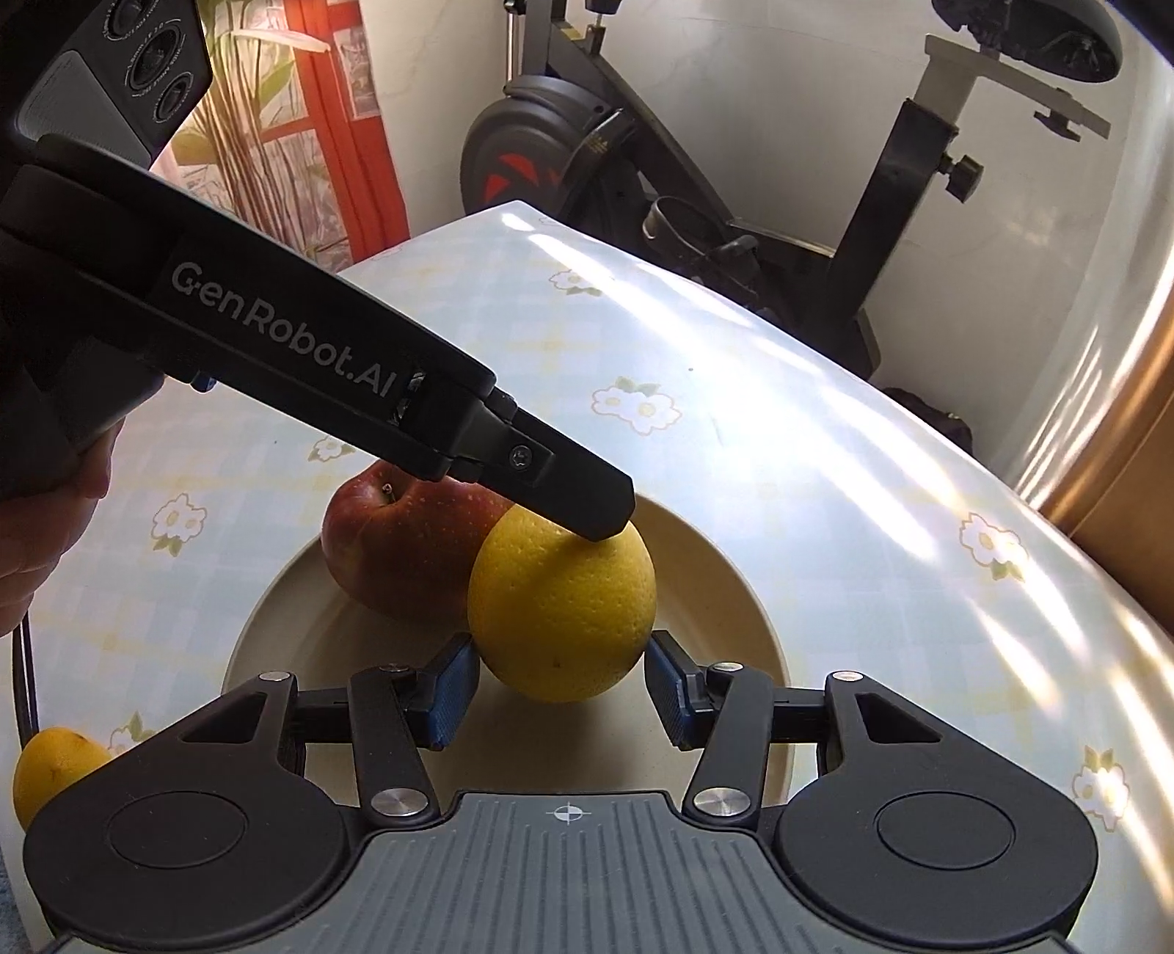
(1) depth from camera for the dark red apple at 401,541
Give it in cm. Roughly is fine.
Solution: 16 cm
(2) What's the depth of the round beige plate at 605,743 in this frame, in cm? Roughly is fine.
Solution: 17 cm
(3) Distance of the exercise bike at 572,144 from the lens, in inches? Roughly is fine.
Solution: 28 in
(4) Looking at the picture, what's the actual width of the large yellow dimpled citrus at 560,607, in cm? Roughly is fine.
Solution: 4 cm
